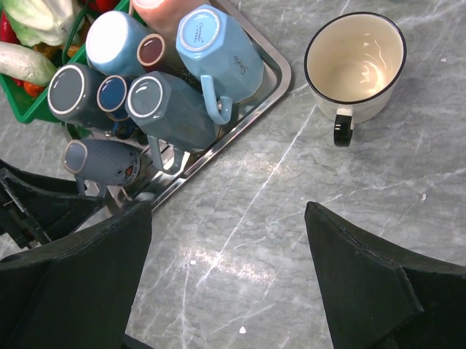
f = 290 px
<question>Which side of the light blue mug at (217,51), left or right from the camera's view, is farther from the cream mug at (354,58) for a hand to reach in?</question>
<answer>left</answer>
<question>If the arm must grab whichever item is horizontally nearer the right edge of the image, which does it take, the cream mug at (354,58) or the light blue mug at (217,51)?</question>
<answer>the cream mug</answer>
